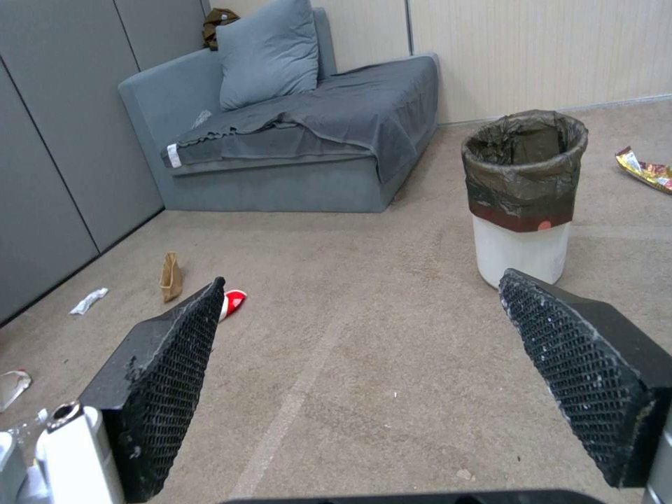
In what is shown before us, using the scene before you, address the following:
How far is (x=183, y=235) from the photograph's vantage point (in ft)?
4.976

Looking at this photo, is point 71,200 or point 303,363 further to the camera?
point 71,200

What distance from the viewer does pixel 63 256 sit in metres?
1.484

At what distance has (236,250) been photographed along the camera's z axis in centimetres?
127.7

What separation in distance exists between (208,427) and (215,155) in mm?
1080

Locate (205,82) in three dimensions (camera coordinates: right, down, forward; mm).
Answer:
(-743, -748, 1951)

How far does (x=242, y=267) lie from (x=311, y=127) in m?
0.452

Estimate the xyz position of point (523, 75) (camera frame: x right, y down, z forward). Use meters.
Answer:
(0.865, -0.618, 1.551)

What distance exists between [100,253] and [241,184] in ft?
2.368

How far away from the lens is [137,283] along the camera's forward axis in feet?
4.155

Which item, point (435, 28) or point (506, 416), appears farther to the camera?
point (435, 28)

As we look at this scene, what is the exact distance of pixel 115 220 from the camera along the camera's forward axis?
5.448 ft

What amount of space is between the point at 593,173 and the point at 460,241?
1.708 feet

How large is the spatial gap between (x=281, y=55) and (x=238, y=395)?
1.413 meters

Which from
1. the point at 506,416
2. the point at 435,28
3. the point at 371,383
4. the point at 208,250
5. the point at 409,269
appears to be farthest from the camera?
the point at 435,28

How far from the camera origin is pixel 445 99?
175.0cm

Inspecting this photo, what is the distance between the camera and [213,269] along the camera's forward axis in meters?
1.201

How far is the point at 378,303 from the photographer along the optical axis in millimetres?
870

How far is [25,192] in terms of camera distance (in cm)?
136.7

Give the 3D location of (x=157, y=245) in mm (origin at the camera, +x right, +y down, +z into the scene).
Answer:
(-778, -35, 1495)

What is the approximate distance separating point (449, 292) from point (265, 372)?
0.461m

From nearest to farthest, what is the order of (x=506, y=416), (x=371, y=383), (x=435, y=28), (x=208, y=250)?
(x=506, y=416) < (x=371, y=383) < (x=208, y=250) < (x=435, y=28)
